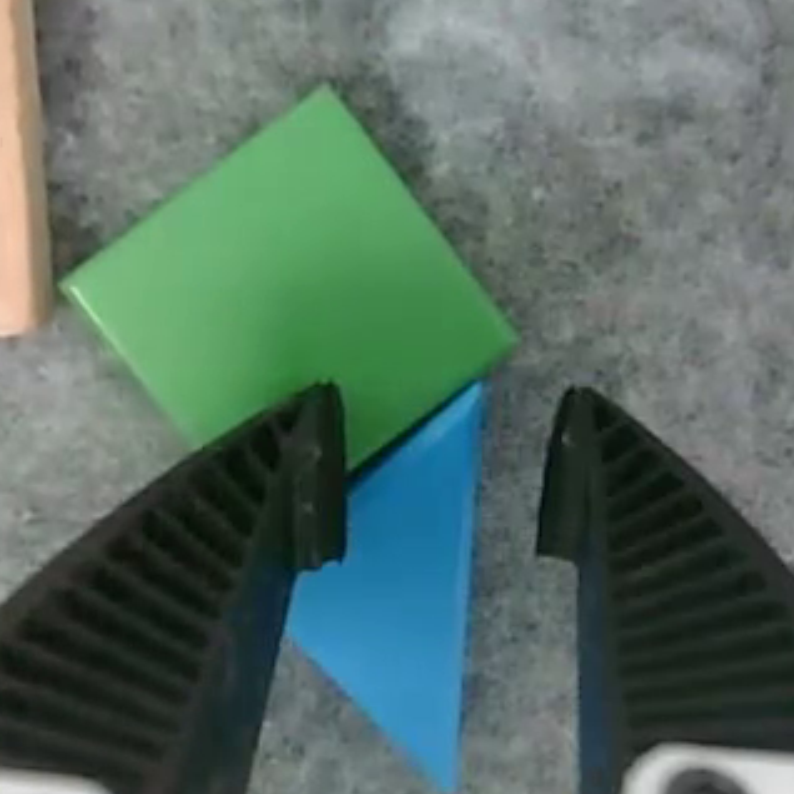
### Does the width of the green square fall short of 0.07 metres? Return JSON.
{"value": true}

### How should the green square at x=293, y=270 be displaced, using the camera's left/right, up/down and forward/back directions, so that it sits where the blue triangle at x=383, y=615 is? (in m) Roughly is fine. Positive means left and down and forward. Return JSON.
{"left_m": -0.01, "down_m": 0.04, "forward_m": 0.01}

